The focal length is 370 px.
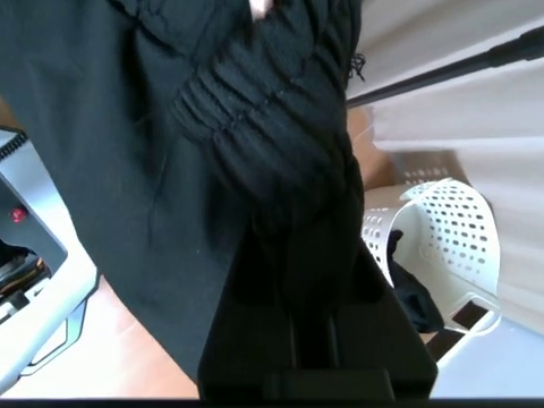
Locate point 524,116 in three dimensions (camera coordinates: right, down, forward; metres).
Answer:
(0.501, -0.175, 0.734)

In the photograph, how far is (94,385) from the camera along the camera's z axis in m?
1.101

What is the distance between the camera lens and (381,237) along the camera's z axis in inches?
38.91

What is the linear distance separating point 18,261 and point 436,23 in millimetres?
1075

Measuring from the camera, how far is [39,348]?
0.825 m

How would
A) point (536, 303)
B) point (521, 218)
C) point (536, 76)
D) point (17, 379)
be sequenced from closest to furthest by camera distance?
point (536, 76), point (17, 379), point (521, 218), point (536, 303)

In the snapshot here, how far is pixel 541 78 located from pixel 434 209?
0.615 m

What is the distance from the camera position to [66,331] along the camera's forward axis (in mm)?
847

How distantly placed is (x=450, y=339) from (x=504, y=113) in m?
0.953

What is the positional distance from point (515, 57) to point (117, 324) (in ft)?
3.758

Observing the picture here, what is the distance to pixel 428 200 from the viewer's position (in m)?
1.237

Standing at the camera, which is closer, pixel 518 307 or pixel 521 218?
pixel 521 218

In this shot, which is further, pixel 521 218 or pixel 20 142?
pixel 521 218

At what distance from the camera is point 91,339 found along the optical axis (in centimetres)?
108.4

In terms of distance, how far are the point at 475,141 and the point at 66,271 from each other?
0.988 meters

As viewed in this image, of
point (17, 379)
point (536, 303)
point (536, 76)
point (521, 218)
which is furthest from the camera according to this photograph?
point (536, 303)

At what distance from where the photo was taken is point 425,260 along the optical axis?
4.298 ft

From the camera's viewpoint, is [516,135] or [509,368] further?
[509,368]

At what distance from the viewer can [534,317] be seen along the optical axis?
1193 millimetres

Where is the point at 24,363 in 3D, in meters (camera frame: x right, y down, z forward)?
(-0.563, 0.362, 0.816)

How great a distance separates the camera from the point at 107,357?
110.5 centimetres

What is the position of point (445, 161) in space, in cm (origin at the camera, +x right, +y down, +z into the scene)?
(51.2, -12.5, 108.9)

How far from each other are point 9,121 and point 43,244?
1.287ft
